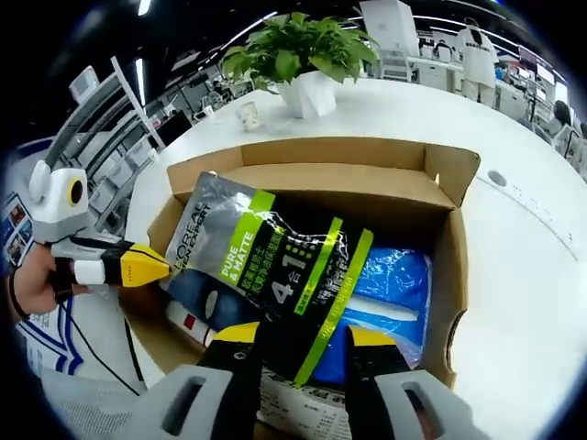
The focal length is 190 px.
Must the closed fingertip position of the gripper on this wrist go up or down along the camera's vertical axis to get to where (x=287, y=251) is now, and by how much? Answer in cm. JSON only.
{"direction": "up", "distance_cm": 4.5}

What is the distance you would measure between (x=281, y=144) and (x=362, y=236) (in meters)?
0.217

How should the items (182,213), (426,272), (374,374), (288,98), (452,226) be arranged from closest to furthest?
(374,374), (452,226), (426,272), (182,213), (288,98)

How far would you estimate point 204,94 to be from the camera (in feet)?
13.019

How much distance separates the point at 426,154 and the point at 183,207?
1.043 ft

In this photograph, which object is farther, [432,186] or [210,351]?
[432,186]

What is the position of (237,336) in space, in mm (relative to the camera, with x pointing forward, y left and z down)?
(84, 33, 51)

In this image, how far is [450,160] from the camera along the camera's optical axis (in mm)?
109

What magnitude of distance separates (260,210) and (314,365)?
11.3cm

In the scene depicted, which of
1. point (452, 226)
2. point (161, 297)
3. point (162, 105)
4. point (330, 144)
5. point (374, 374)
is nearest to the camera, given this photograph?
point (374, 374)

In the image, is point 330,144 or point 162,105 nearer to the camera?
point 330,144

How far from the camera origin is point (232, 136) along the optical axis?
53.3 cm

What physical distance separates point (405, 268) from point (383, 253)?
0.019 meters

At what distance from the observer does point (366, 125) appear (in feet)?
1.139

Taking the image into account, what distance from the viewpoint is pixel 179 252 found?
0.485 feet

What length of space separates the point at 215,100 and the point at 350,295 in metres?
5.668

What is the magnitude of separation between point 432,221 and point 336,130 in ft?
1.089

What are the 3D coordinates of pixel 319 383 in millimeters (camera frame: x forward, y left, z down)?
(95, -10, 92)

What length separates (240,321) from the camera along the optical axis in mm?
125

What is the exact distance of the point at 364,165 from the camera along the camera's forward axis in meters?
0.231

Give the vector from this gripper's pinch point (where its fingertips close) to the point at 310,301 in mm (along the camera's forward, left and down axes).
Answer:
(-7, 7, -13)

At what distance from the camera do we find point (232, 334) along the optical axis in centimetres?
8.7

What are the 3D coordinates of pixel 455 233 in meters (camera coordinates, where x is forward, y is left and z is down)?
(0.081, -0.082, -0.002)

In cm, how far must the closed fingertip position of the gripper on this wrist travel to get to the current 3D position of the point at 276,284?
3.7

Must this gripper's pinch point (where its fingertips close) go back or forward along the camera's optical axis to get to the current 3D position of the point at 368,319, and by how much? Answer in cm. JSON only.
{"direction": "back", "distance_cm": 2.0}

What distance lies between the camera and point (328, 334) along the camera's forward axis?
0.362 ft

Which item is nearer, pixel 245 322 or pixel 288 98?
pixel 245 322
